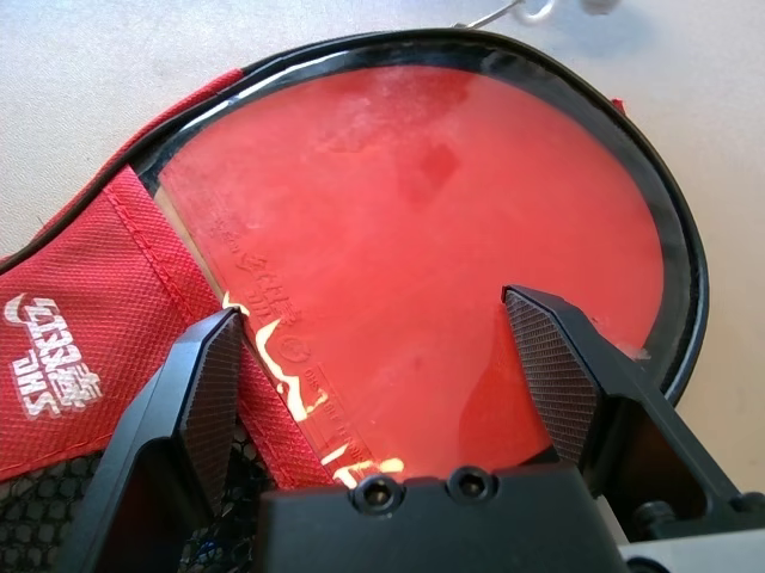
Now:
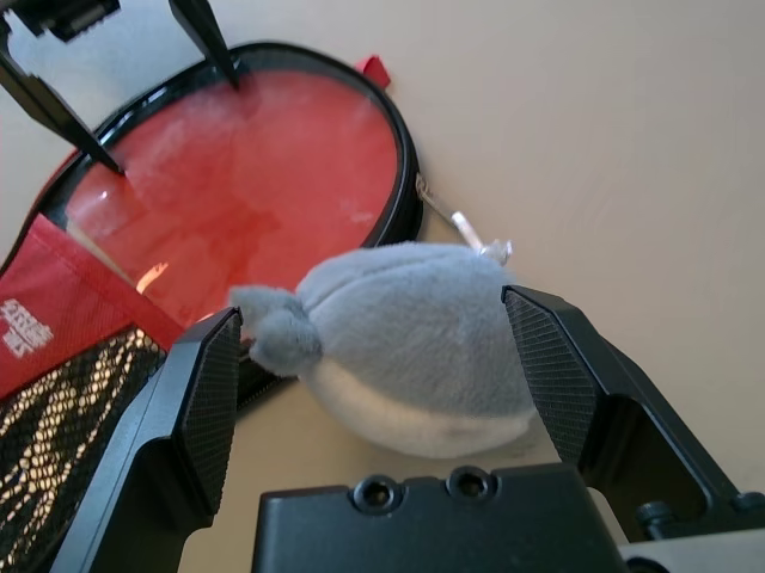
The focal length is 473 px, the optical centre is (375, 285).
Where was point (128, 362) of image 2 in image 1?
hidden
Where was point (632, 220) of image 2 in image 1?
out of view
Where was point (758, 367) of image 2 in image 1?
out of view
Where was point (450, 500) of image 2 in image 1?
on the gripper
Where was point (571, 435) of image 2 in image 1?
on the gripper
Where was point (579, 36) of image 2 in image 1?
out of view
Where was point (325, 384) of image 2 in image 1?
out of view
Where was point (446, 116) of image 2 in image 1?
[733, 217]
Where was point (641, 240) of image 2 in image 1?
out of view
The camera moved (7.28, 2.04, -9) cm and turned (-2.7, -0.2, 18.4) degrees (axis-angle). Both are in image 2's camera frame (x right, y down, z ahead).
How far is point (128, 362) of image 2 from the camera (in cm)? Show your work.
In image 1: hidden, so can't triangulate
Depth by eye ≈ 20.4 cm
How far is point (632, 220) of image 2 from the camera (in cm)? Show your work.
In image 1: out of view, so can't triangulate
Depth by eye ≈ 21.6 cm
